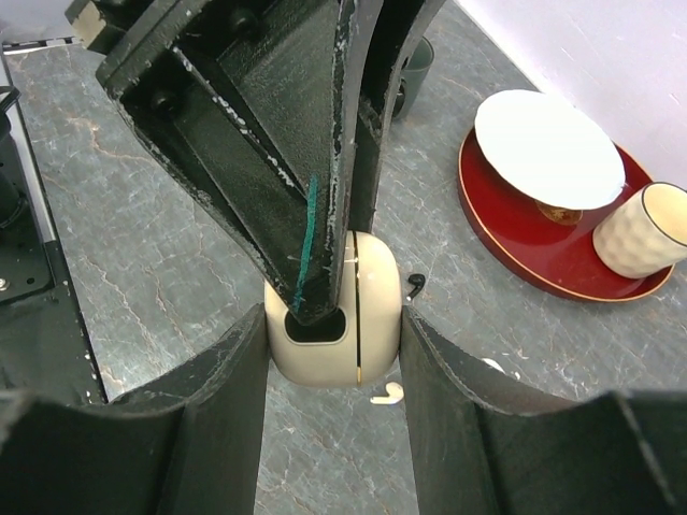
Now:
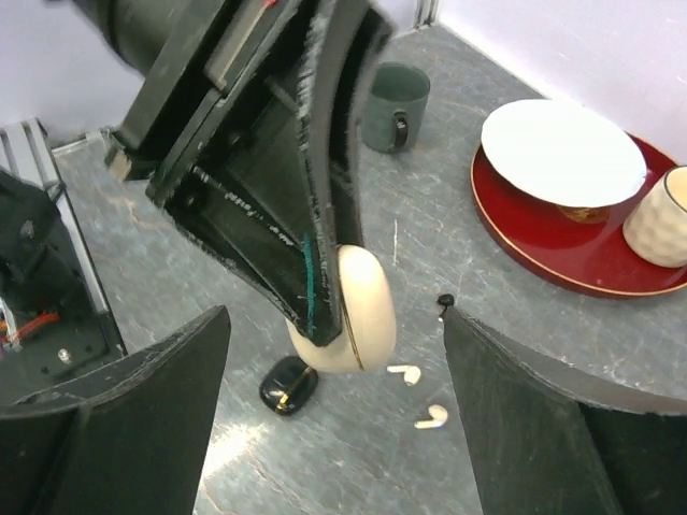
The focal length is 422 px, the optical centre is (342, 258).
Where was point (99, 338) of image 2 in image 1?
[44, 271]
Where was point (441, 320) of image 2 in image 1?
[408, 300]
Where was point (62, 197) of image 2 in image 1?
[13, 107]
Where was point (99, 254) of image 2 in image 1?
[51, 178]
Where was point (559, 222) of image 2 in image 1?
[535, 218]
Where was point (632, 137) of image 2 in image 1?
[617, 147]
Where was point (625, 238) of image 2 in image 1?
[593, 243]
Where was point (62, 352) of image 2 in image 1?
[1, 281]
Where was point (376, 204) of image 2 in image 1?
hidden
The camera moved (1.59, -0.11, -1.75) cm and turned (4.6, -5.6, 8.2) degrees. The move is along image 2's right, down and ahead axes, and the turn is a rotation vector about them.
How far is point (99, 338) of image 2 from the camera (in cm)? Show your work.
In image 1: (44, 271)
Lens distortion: small
Corrected for the turn = (44, 271) rotated by (-4.6, 5.6, -8.2) degrees = (106, 341)
Parallax in x = 106 - 99 = 7 px, too small to triangulate
Estimated depth ~ 41.1 cm
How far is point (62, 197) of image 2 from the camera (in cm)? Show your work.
In image 1: (13, 107)
Lens distortion: small
Corrected for the turn = (13, 107) rotated by (-4.6, 5.6, -8.2) degrees = (66, 194)
Parallax in x = 66 - 62 = 4 px, too small to triangulate
Estimated depth ~ 52.0 cm
